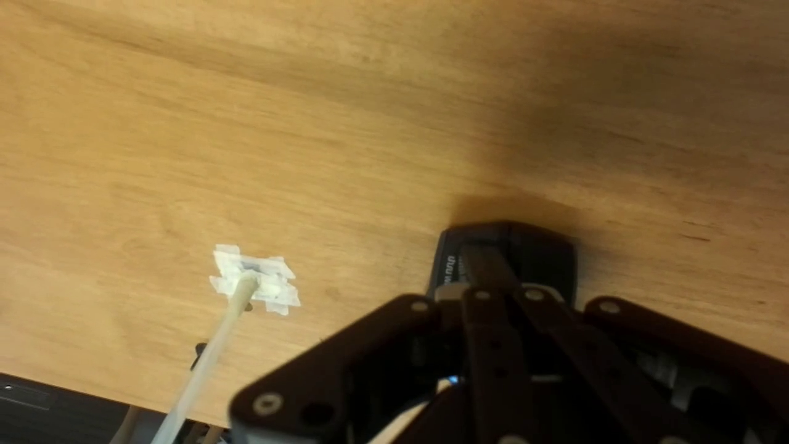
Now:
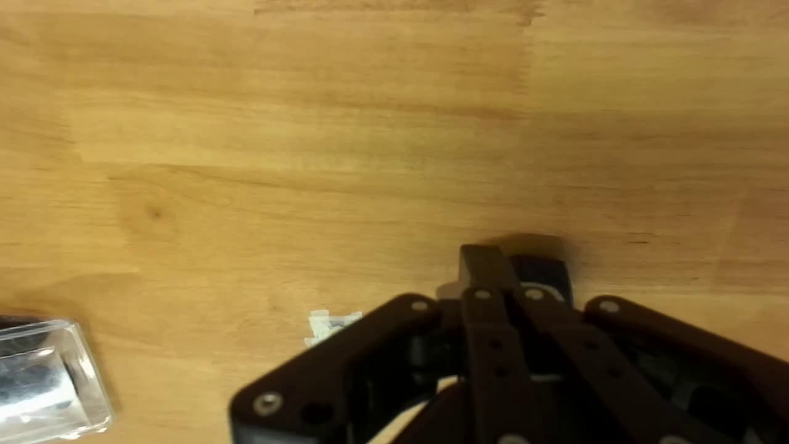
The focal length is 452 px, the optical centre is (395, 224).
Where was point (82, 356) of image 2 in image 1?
out of view
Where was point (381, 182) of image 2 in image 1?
[315, 75]
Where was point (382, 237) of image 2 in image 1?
[314, 162]
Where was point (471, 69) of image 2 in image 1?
out of view
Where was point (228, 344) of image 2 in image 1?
[113, 264]
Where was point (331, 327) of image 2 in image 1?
[243, 269]
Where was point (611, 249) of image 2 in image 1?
[649, 240]
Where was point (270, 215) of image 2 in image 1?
[151, 99]
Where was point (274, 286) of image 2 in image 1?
[165, 202]
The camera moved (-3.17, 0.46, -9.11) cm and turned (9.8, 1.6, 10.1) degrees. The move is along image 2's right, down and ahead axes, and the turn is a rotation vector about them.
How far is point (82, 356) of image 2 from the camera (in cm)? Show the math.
In image 1: out of view, so can't triangulate
Depth ≈ 33.2 cm
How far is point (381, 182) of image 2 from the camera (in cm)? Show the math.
In image 1: (315, 75)
Lens distortion: small
With the camera's turn undone = (315, 75) rotated by (-9.8, -1.6, -10.1) degrees = (288, 173)
Disparity in x = 288 − 381 = -93 px
Pixels from centre = 288 − 395 = -107 px
Depth = (focal length × move right − pixels from centre × move ahead) / disparity = (452 × (-3.17) − (-107) × (-9.11)) / (-93) = (-1432.84 − 974.77) / (-93) = -2407.61 / (-93) = 25.9 cm
